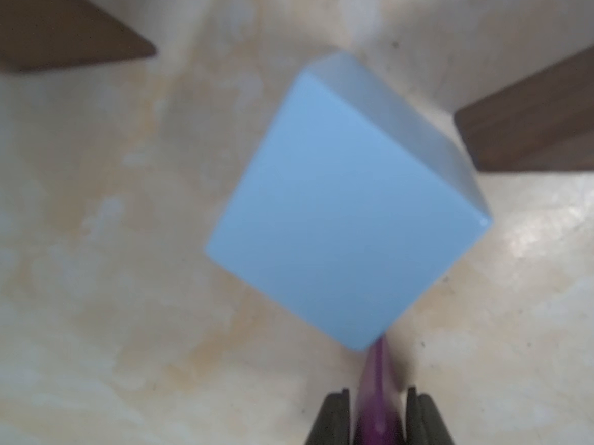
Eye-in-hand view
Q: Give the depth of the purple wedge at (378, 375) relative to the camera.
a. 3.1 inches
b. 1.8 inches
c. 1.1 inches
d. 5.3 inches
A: a.
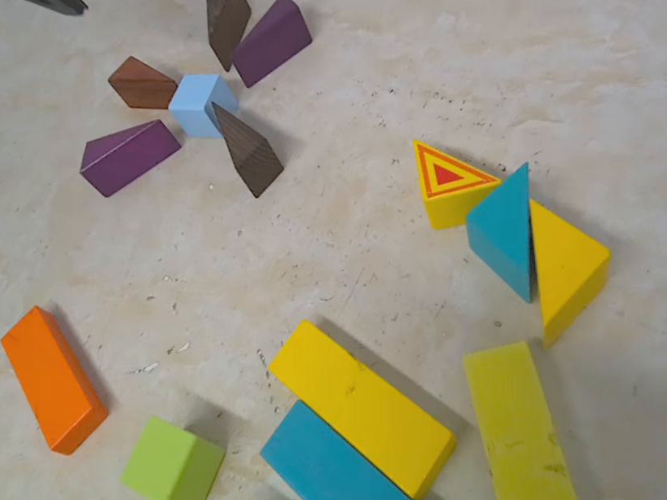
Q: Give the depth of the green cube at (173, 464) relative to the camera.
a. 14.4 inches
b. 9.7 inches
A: b.
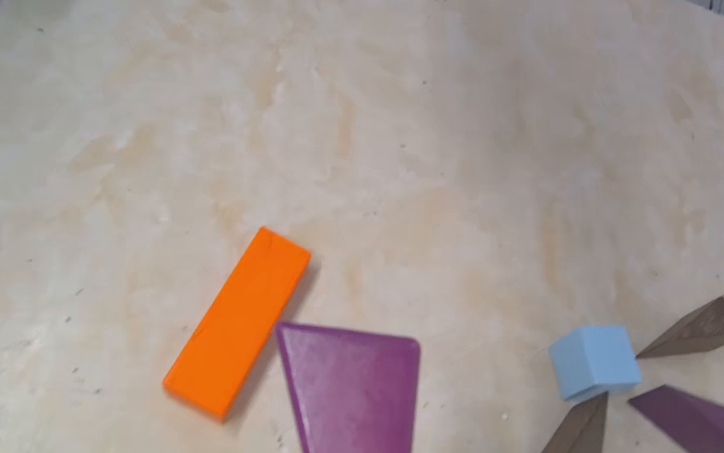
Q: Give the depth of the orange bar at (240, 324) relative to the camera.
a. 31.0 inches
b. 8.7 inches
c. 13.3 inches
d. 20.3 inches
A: b.
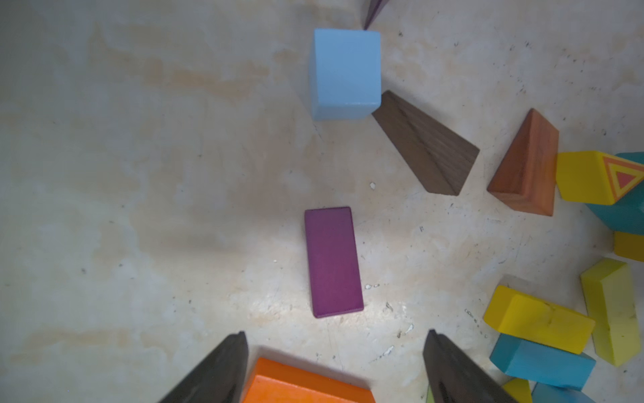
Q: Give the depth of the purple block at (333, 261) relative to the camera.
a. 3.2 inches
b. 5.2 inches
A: b.
